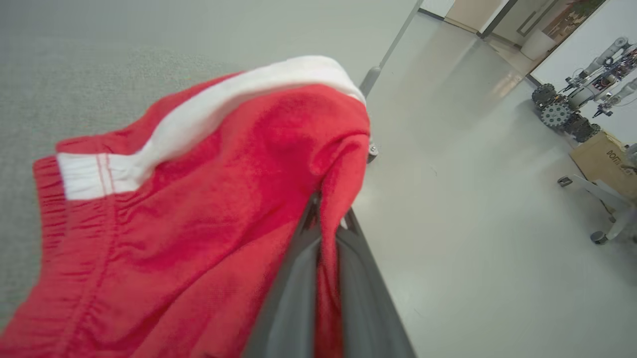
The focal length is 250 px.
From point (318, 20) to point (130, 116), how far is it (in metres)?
0.522

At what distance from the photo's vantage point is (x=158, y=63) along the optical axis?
0.753 ft

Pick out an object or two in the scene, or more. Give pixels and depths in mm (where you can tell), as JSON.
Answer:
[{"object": "pale glossy floor", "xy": [448, 198]}, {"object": "white band", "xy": [178, 131]}, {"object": "bench", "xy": [50, 89], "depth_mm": 166}]

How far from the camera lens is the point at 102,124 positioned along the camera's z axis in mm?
165

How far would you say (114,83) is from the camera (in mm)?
192

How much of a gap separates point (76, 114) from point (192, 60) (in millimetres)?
125

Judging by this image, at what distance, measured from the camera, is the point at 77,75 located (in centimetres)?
18.4

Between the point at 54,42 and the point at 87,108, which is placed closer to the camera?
the point at 87,108

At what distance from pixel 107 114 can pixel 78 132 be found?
0.92 inches

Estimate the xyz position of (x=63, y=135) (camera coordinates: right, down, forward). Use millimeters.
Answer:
(-164, -28, 151)

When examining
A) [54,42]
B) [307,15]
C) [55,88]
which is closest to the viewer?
[55,88]

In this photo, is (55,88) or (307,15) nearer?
(55,88)

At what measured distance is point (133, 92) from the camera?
19.3 centimetres

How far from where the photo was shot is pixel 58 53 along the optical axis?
0.193 metres

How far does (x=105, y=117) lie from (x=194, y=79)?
3.40 inches

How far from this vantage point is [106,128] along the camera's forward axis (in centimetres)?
16.5

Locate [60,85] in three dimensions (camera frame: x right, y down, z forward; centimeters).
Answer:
(-19.0, -6.9, 17.2)

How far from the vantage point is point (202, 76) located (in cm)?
23.9
